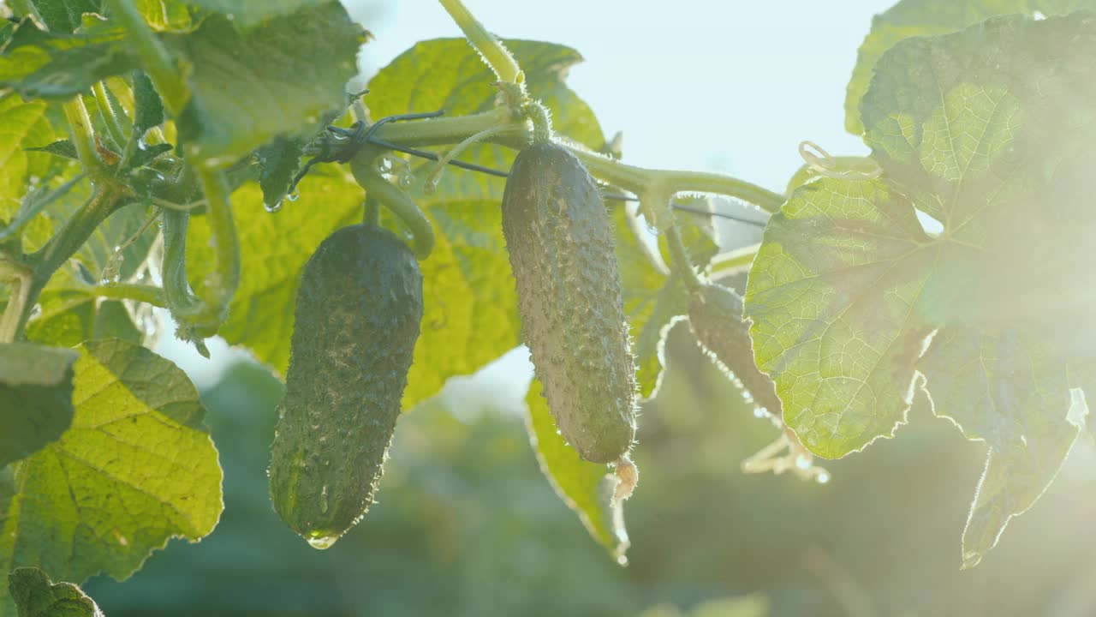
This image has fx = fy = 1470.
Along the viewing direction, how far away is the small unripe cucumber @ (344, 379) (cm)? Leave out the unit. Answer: 40.3
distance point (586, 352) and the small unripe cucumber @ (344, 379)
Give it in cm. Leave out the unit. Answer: 6.8
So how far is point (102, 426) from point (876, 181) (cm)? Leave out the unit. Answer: 23.8
